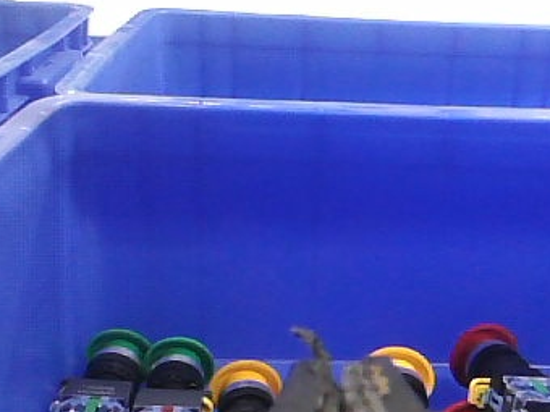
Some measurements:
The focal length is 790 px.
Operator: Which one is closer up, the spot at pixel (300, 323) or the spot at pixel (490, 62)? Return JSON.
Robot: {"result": "spot at pixel (300, 323)"}
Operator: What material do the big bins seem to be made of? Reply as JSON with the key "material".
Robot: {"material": "plastic"}
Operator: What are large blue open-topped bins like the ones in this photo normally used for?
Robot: Storing and carrying items
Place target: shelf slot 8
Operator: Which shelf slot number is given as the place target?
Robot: The place target is shelf slot 8.
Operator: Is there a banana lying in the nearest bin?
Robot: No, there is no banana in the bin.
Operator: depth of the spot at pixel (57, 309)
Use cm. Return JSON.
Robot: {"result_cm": 41.2}
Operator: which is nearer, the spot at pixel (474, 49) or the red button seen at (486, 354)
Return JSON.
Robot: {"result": "red button seen at (486, 354)"}
